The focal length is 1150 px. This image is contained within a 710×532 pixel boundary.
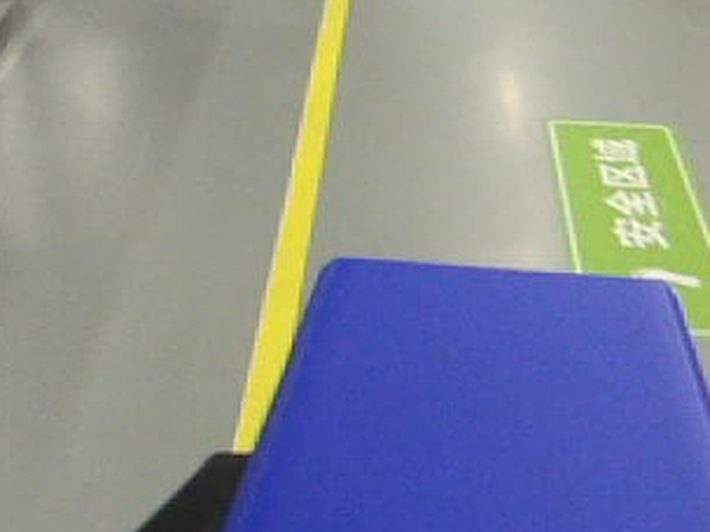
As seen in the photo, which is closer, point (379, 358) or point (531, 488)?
point (531, 488)

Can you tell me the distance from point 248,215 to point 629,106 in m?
0.932

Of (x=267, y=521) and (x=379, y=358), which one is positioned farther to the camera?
(x=379, y=358)

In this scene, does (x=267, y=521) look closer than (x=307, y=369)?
Yes

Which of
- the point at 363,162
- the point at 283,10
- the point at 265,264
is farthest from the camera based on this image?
the point at 283,10

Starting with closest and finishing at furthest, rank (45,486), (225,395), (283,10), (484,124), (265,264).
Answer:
(45,486) → (225,395) → (265,264) → (484,124) → (283,10)

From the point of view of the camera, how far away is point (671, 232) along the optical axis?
2.058 meters

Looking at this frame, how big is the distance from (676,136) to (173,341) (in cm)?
118.5

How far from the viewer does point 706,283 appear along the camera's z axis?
192.4 centimetres

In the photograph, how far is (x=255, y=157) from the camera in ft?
7.392

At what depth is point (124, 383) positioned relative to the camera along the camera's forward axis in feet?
5.515

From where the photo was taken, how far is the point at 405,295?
0.141m

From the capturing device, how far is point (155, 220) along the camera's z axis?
6.728ft

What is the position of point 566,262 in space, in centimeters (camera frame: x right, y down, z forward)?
(36.3, -0.5, 196.8)

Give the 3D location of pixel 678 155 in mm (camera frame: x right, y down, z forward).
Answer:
(658, -227, 2310)

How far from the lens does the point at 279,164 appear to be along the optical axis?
223.0cm

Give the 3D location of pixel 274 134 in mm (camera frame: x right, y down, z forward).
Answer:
(-156, -261, 2329)

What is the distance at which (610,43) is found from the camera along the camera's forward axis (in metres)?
2.800

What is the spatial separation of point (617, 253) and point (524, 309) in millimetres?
1907

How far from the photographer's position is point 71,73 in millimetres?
2533

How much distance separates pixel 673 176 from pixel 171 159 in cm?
96.9

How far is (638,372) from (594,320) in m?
0.012

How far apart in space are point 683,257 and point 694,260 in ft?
0.068
